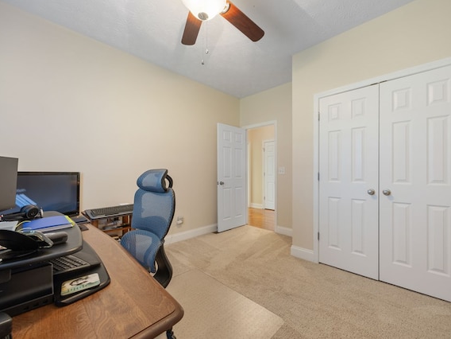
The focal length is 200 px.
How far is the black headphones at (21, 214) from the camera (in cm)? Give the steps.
Edge pixels: (2, 218), (41, 211)
True size ≈ 27.8 cm
Size in pixels = √((41 − 2)² + (218 − 211)²) = 40 px
Depth = focal length × true size ÷ size in pixels = 200 × 27.8 ÷ 40 = 139.0 cm
